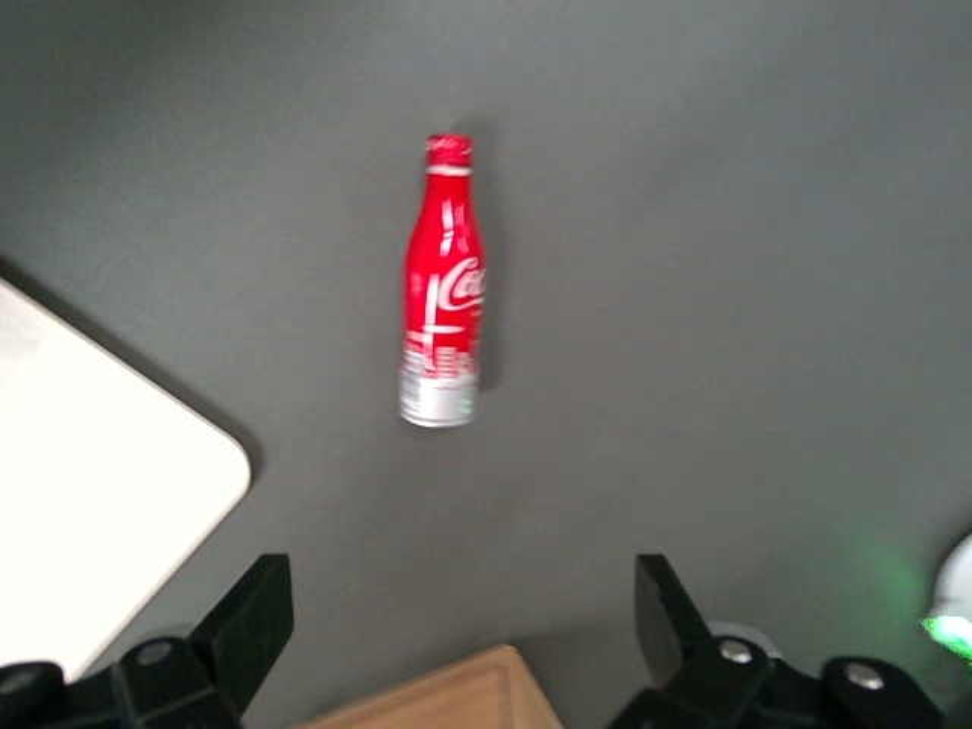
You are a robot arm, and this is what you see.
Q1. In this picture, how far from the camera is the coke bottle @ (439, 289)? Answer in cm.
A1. Maybe 35.7 centimetres.

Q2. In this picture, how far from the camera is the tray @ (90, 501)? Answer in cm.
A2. Maybe 43.6 centimetres.

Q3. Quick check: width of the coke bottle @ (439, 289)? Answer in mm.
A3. I'd put it at 50 millimetres.

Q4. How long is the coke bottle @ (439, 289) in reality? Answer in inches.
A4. Estimated 7.2 inches.

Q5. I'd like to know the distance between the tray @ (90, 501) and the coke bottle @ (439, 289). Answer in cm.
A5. Best guess: 31.9 centimetres.

